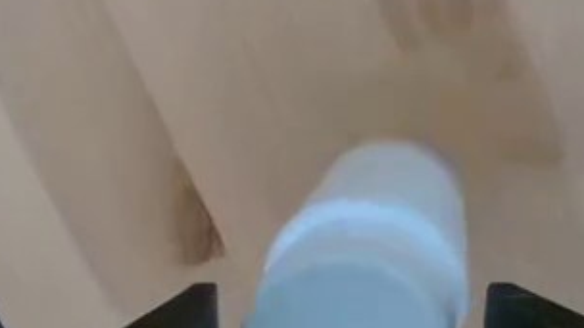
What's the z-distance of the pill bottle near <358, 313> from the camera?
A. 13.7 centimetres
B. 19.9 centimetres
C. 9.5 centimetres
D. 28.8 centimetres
C.
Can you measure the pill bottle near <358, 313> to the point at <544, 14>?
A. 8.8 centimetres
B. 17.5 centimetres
A.
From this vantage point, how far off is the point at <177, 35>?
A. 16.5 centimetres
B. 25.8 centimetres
A.
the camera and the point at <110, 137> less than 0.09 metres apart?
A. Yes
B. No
B.
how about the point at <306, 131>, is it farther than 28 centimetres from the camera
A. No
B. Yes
A.
